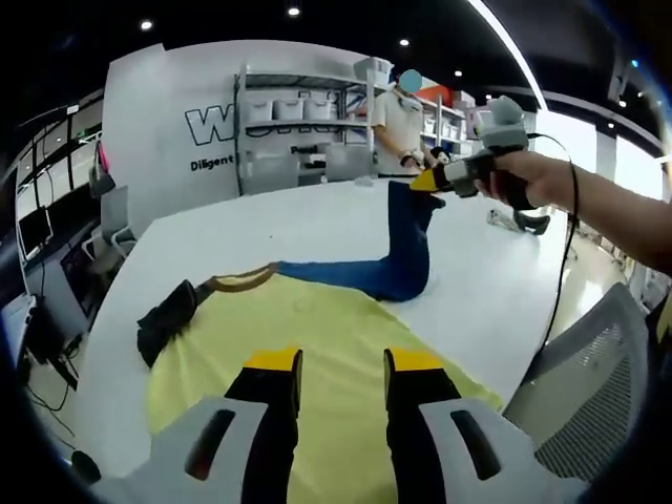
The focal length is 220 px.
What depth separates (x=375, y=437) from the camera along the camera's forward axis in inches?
5.95

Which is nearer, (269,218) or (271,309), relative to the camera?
(271,309)

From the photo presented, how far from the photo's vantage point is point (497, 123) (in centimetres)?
18.4

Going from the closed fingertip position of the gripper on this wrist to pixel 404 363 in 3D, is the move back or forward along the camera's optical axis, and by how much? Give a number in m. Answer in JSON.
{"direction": "back", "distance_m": 0.035}

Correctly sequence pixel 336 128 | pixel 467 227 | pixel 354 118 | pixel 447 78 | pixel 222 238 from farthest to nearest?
pixel 447 78 > pixel 336 128 > pixel 354 118 > pixel 467 227 > pixel 222 238

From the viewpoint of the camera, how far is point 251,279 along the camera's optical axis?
1.239 ft

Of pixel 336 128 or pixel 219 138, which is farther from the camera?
pixel 336 128

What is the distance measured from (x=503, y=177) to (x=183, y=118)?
2.866m

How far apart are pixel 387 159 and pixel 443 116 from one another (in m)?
3.318

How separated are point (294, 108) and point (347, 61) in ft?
5.164

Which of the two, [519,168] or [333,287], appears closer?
[519,168]

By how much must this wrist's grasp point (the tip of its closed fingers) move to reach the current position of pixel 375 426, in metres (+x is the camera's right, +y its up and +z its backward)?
(0.035, -0.116, -0.037)

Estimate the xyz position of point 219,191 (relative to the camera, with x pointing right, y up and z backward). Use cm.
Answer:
(-145.9, 71.9, -232.7)

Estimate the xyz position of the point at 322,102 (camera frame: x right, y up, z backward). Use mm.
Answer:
(-204, 1637, -2050)

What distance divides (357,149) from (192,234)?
230.3 centimetres

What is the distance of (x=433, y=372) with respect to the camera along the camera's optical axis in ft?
0.263

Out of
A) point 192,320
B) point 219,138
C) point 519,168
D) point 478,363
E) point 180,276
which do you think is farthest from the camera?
point 219,138

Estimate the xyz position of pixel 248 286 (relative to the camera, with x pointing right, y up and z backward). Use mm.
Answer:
(-162, -60, -360)

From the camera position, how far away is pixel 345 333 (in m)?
0.277

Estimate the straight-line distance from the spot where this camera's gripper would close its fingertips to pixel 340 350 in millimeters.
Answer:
145

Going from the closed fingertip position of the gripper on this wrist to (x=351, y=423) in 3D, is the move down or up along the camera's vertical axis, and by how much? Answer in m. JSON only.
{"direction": "down", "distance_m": 0.114}

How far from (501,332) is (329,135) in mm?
3186

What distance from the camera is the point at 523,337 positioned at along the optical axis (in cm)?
23.4

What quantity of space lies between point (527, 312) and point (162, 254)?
85.8 centimetres

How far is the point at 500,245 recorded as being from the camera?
0.521 metres

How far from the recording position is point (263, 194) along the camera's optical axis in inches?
40.56

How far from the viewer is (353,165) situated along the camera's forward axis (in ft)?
8.065
